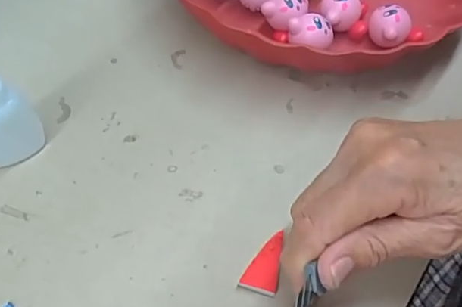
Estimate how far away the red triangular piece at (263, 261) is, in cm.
26.1
